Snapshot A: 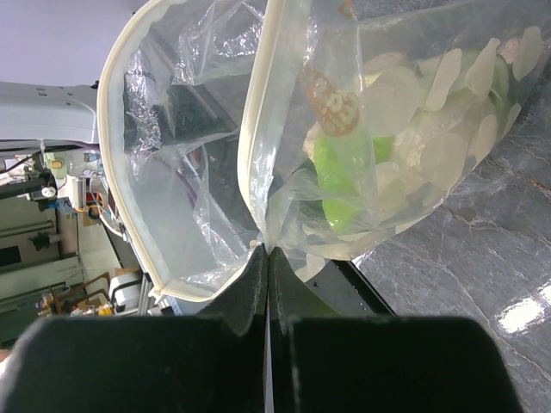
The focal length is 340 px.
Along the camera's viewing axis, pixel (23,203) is 4982 millimetres out.
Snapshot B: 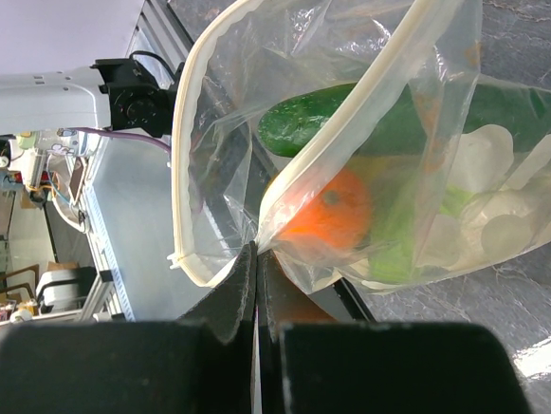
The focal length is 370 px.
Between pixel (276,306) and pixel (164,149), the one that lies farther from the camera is pixel (164,149).
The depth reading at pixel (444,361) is 32 millimetres.
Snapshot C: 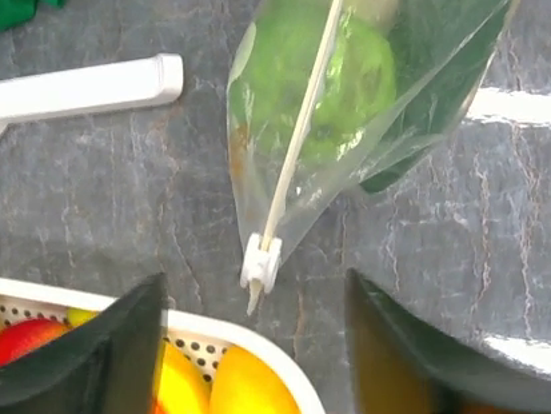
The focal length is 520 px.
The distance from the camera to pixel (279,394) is 307 millimetres.
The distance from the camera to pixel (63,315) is 366 millimetres.
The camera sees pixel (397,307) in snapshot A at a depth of 321 millimetres.
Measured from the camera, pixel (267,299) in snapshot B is 91 millimetres away.
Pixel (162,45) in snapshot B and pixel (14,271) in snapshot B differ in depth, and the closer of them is pixel (162,45) in snapshot B.
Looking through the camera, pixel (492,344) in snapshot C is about 340 millimetres away.
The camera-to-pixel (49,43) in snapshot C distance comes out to 418 millimetres.
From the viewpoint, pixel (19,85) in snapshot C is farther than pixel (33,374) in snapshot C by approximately 320 millimetres.
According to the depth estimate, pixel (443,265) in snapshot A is 278 millimetres from the camera.
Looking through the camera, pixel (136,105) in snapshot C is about 388 millimetres away.
